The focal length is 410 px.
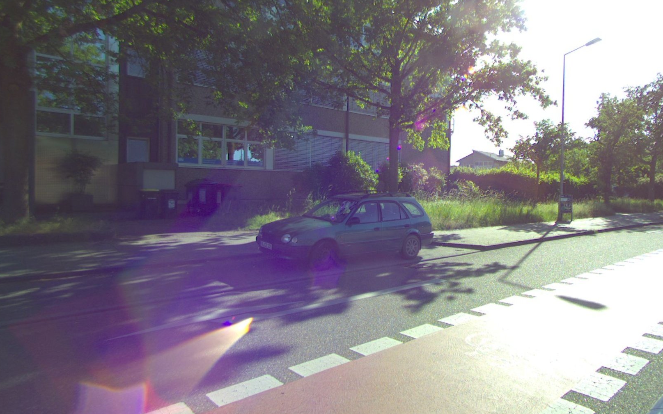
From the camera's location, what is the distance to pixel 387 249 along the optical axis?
8878 millimetres

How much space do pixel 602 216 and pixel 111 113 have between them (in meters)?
24.0

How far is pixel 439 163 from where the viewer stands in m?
30.9

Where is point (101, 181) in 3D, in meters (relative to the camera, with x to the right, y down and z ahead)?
(-9.43, -1.02, 17.19)

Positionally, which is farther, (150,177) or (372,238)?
(150,177)

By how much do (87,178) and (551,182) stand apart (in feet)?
92.8

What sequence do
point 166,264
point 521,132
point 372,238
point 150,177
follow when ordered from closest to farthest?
point 166,264, point 372,238, point 150,177, point 521,132

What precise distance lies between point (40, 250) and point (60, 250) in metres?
0.35

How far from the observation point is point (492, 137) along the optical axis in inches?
738

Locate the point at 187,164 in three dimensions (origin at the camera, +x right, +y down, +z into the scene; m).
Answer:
(-6.77, -1.96, 19.59)

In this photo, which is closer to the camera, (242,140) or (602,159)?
(242,140)

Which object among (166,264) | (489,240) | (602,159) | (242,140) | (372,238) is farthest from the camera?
(602,159)

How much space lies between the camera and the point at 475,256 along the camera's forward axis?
31.5 feet

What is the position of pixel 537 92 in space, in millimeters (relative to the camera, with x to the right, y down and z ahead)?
(8617, -4575, 16458)

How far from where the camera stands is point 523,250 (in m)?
10.4

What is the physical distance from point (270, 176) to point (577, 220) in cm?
1544

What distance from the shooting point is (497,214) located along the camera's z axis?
17.0 m

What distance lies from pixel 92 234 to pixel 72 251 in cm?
128

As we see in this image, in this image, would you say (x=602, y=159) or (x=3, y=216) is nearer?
(x=3, y=216)

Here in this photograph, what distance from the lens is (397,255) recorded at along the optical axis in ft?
30.9

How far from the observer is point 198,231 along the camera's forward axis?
11529 mm

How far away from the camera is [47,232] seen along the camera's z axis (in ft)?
29.6

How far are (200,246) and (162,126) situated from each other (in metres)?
11.3
